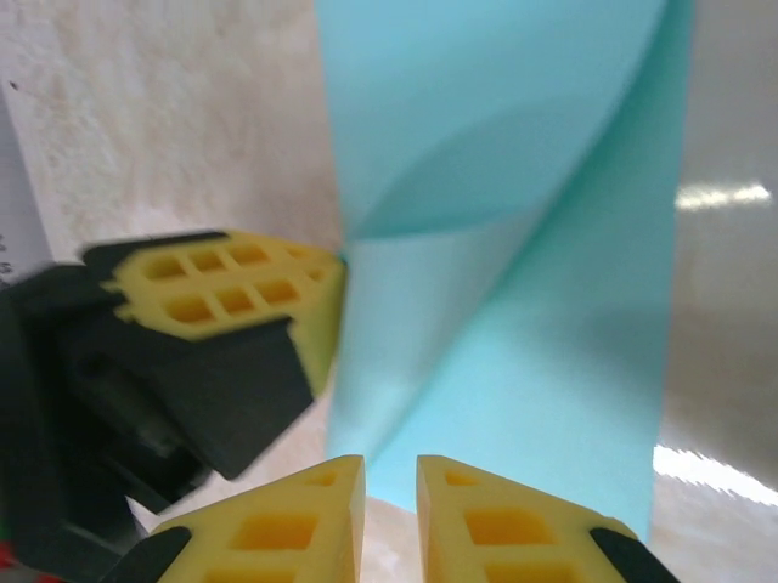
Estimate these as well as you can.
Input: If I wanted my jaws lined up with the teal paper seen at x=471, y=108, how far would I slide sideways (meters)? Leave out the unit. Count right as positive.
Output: 0.018
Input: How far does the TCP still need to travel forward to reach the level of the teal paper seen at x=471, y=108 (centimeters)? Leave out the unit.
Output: 4.9
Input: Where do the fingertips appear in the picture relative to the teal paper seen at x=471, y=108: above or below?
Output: below
